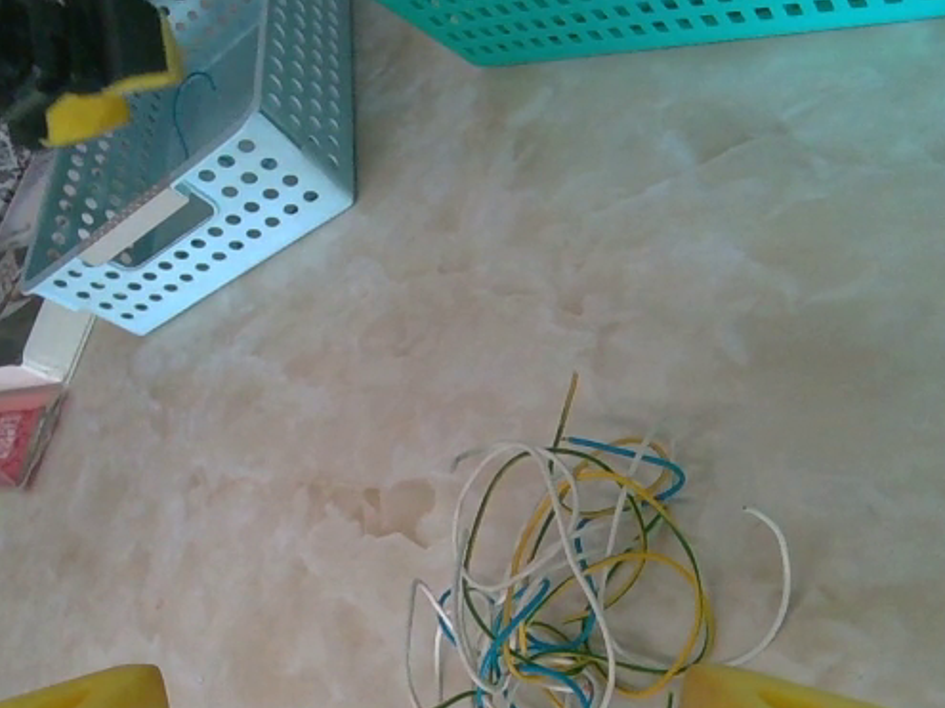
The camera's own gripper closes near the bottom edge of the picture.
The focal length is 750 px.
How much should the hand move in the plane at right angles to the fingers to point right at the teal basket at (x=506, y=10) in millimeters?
right 39 and up 92
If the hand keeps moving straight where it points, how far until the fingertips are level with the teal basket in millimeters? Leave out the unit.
307
